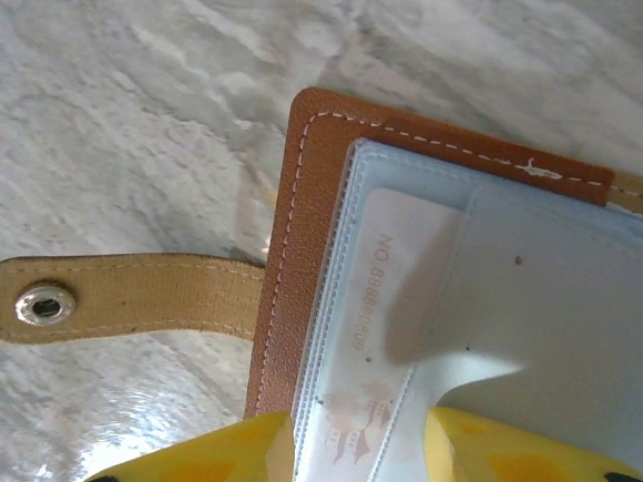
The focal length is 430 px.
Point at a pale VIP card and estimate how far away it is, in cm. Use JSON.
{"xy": [405, 238], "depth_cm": 8.2}
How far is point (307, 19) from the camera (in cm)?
7.9
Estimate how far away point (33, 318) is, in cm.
10.8
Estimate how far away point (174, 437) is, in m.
0.136
